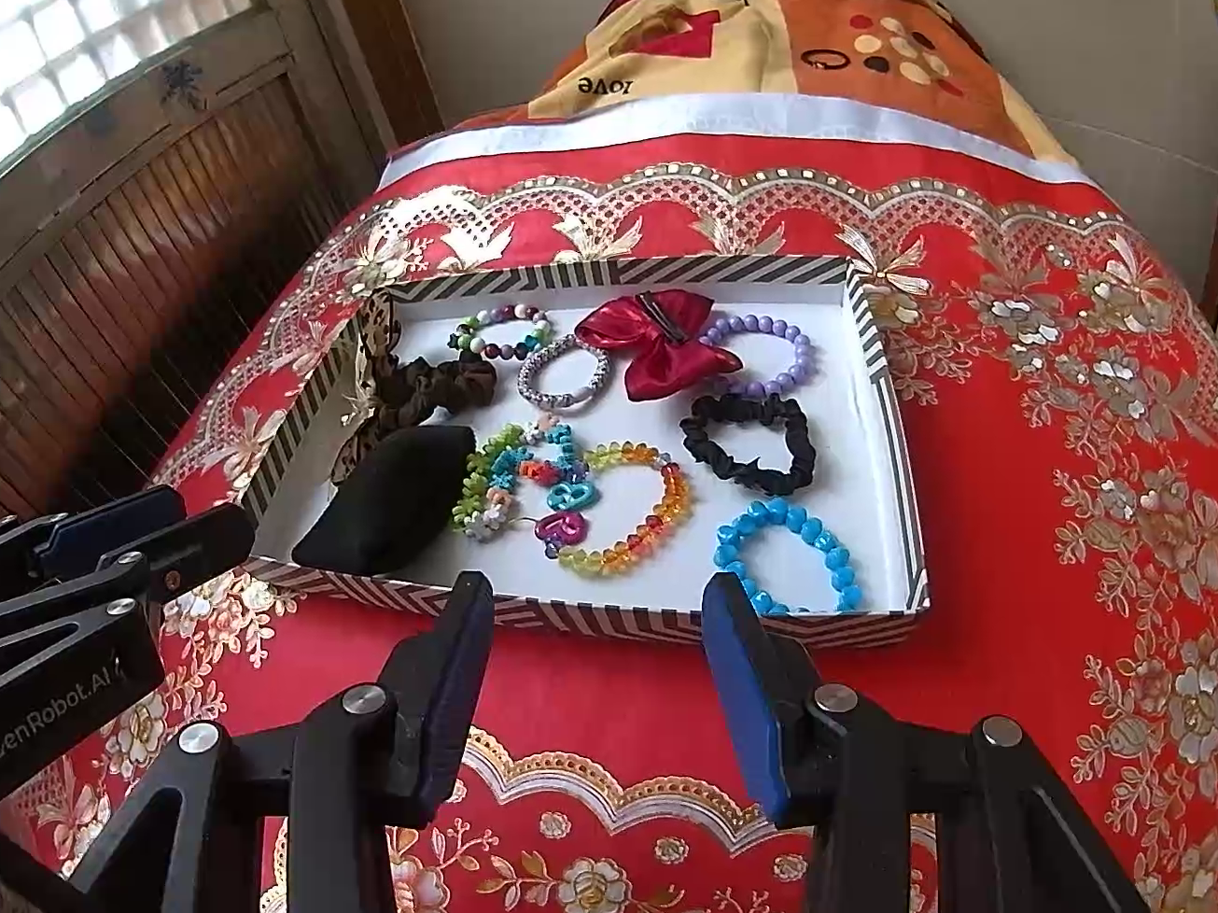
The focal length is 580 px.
Q: If you pan a magnifier upward starting at the photo's bottom edge, which of the red satin bow at pixel <653, 322> or the black velvet block at pixel <399, 495> does it pass over first?
A: the black velvet block
Q: From the camera's viewpoint, should the brown scrunchie at pixel <414, 389> be moved left or right to close the sideways gap to the red satin bow at pixel <653, 322>?
A: right
Q: Turning the camera which way, left or right, would succeed in moving the brown scrunchie at pixel <414, 389> toward the centre of the frame?
A: left
Q: If a cloth were dragged sideways across the view toward the left, which would be the final one it met, the black velvet block at pixel <399, 495> or the red satin bow at pixel <653, 322>?
A: the black velvet block
Q: Using top-left origin pixel coordinates, which of the red satin bow at pixel <653, 322> or the black velvet block at pixel <399, 495> has the maximum vertical coordinate?
A: the black velvet block
